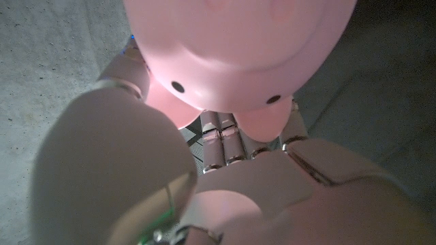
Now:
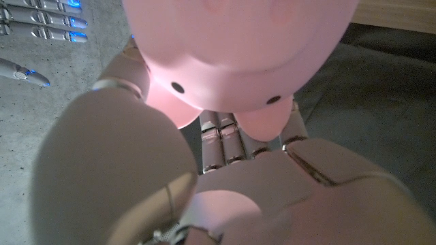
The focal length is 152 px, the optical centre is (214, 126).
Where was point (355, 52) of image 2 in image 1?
out of view
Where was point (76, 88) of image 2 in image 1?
[59, 32]
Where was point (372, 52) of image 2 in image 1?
out of view
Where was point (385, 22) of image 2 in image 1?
out of view
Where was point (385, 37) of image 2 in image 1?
out of view
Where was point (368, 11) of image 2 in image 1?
out of view
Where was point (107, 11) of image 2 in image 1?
out of view
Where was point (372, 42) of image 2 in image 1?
out of view
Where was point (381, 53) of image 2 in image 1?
out of view
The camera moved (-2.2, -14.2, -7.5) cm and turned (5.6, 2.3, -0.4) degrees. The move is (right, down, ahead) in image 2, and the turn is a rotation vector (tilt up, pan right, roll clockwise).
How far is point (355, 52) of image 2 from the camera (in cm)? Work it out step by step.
In image 1: out of view, so can't triangulate
Depth ≈ 43.4 cm
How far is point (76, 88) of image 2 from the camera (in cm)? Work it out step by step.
In image 1: (59, 32)
Lens distortion: small, but non-square pixels can throw off triangulation
Depth ≈ 72.3 cm
